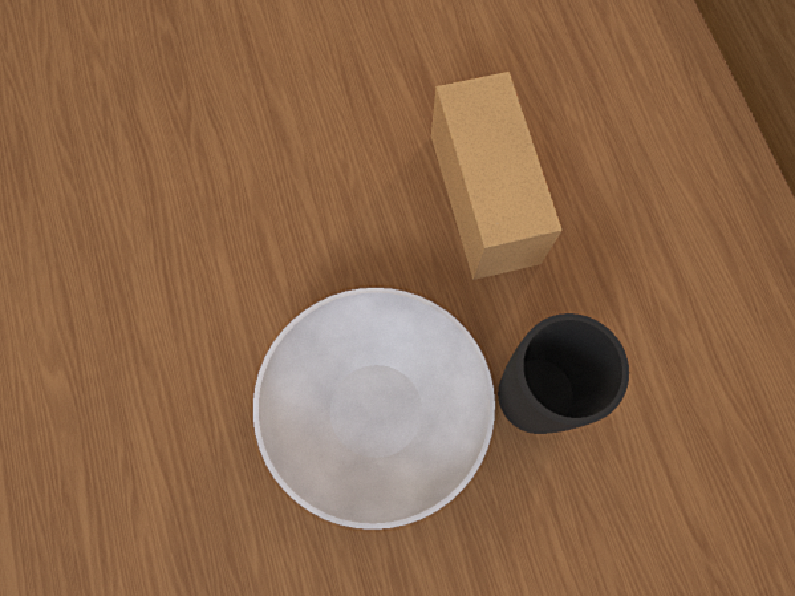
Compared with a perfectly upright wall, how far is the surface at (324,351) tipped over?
57°
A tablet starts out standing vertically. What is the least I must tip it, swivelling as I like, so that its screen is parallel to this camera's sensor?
73°
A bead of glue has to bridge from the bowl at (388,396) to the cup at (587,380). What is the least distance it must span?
0.7 centimeters
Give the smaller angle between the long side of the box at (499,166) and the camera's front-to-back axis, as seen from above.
15°
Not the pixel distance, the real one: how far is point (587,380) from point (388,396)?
15.4 centimeters
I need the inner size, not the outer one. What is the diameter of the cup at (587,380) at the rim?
6.4 centimeters
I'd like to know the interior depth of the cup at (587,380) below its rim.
10.5 centimeters
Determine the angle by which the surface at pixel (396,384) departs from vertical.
90°
